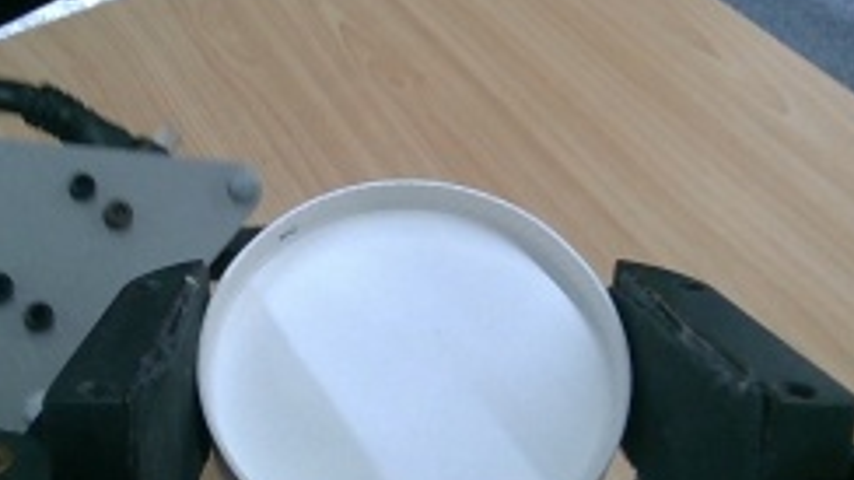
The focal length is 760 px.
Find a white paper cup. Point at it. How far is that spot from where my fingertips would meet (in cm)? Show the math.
Where the fingertips would meet: pixel (401, 316), depth ≈ 11.2 cm
White paper cup: pixel (418, 373), depth ≈ 8.7 cm
Forward = object depth − fingertip depth = 8.7 − 11.2 = -2.5 cm
Right of the fingertips ≈ 0.0 cm
Down from the fingertips ≈ 0.5 cm
Total distance = √(forward² + right² + down²) = √((-2.5)² + 0.0² + 0.5²) = 2.5 cm
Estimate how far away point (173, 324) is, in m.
0.083
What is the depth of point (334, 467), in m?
0.080
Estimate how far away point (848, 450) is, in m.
0.068
